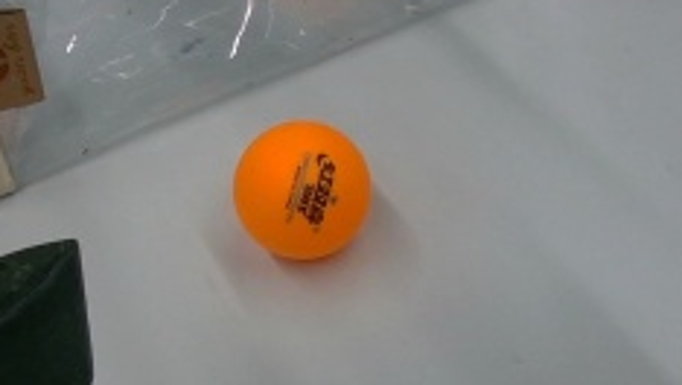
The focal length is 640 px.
If I'm looking through this camera, how far away is pixel (534, 383) (inches)?
The depth of pixel (534, 383) is 6.7 in.
Pixel (639, 263) and pixel (217, 36): how much farther off is the second one (inches)?
Taking pixel (639, 263) as the reference, pixel (217, 36) is farther away by 2.6 in.
How far into the scene is pixel (566, 88), counting from the camera (inches)?
Pixel (566, 88) is at a depth of 9.5 in.
Given pixel (476, 310) and pixel (18, 164), return the one farther from the camera.
Measured from the camera, the farther of pixel (476, 310) and pixel (18, 164) is pixel (18, 164).
In this picture, how far from the camera is pixel (625, 261) (inches)?
Measured from the camera, pixel (625, 261) is 7.6 in away.
What is the Euclidean distance between pixel (534, 383) and pixel (639, 263) (inches)?
The direct distance between pixel (534, 383) and pixel (639, 263) works out to 2.1 in.
Give the 3D distance separating pixel (625, 261) and pixel (18, 164). Give it in inches.
The estimated distance from pixel (18, 164) to pixel (625, 261) is 8.0 in.
